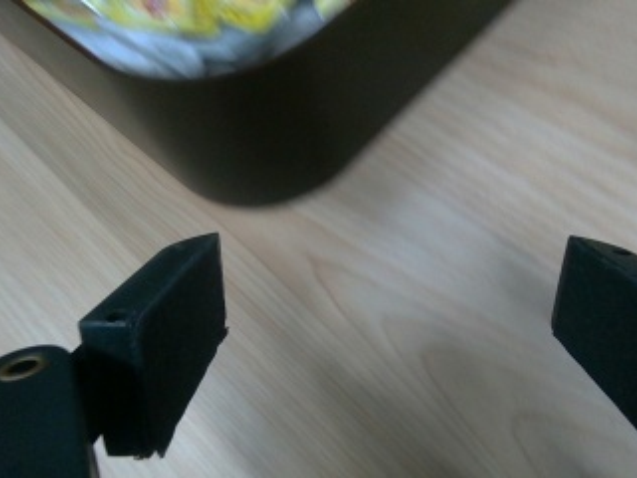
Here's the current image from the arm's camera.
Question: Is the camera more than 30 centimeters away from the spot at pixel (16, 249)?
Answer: No.

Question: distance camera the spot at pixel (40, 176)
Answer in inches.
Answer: The camera is 7.3 inches from the spot at pixel (40, 176).

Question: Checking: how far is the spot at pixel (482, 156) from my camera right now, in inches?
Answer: About 6.1 inches.

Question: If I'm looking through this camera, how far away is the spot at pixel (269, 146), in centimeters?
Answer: 12.9 centimeters.

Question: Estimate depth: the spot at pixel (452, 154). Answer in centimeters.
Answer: Maybe 15.7 centimeters.

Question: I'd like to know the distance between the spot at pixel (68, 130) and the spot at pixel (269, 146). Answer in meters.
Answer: roughly 0.117 meters

